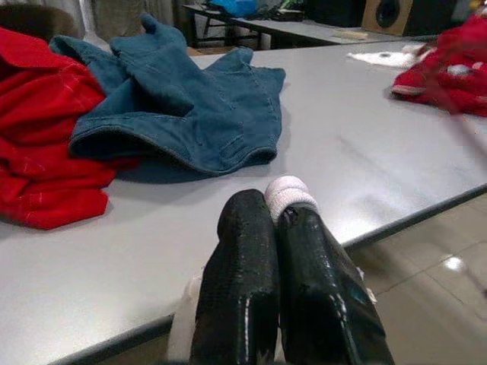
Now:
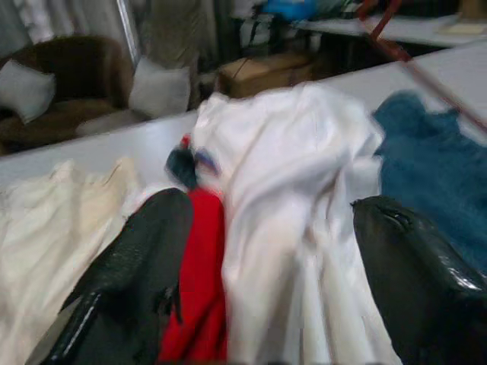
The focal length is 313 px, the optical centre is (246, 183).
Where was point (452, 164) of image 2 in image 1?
[231, 82]
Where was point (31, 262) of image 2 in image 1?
out of view
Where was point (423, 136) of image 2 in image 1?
[231, 72]
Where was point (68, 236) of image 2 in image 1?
out of view
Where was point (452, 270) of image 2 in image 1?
on the gripper
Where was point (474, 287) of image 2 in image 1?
on the gripper
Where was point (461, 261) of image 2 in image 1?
on the gripper
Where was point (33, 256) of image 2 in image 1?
out of view
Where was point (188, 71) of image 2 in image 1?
hidden
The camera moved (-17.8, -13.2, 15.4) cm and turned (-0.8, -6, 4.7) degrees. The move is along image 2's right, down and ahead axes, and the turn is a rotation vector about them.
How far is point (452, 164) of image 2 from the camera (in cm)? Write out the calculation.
In image 1: (231, 82)
Lens distortion: small
Without the rotation = (231, 82) rotated by (0.8, 6, -4.7) degrees = (255, 77)
Disparity in x = 255 - 452 = -197 px
Pixels from centre = 255 - 246 = 9 px
Depth = (focal length * move right - pixels from centre * move ahead) / disparity = (313 * (-17.8) - 9 * 15.4) / (-197) = (-5571.4 - 138.6) / (-197) = -5710 / (-197) = 29.0 cm
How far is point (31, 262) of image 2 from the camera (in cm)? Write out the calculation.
In image 1: out of view, so can't triangulate
Estimated depth: about 25.3 cm
